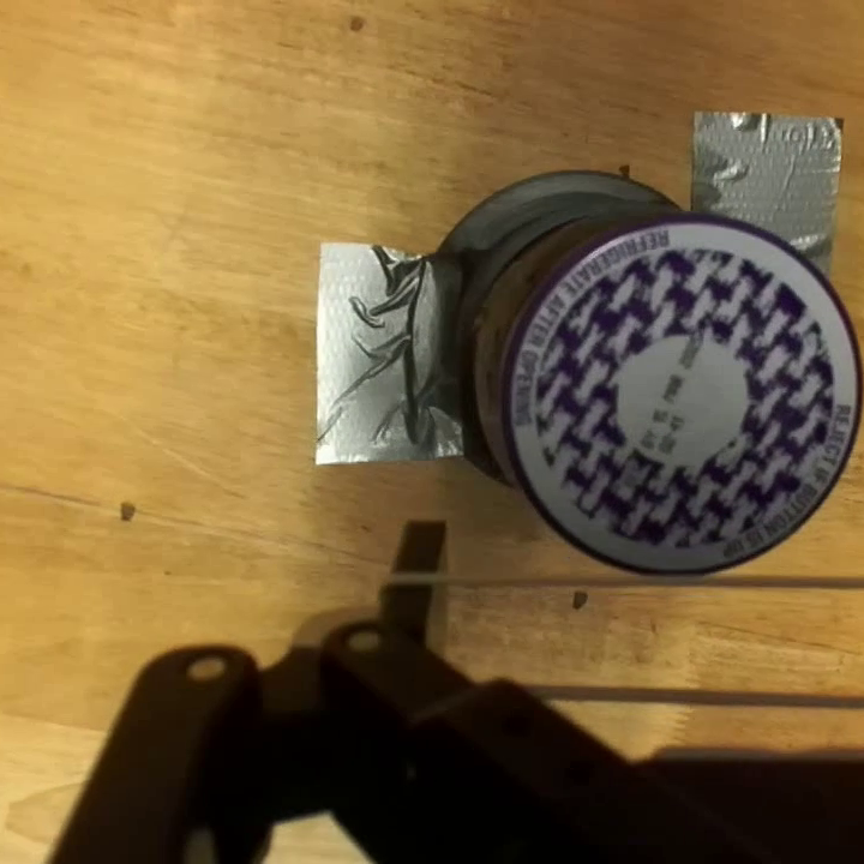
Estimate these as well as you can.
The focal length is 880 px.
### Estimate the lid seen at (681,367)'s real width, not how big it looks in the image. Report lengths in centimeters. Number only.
6.3

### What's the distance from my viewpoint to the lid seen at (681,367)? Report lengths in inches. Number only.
6.1

